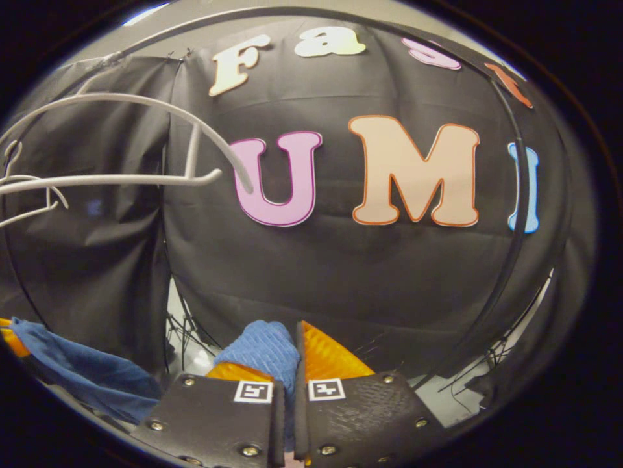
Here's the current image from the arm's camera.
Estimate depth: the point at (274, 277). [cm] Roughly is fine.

62 cm

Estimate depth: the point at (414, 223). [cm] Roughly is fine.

49 cm

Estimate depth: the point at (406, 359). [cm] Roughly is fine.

61 cm

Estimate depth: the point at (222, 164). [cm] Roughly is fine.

59 cm

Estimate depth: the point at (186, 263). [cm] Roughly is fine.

69 cm

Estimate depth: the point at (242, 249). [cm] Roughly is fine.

63 cm

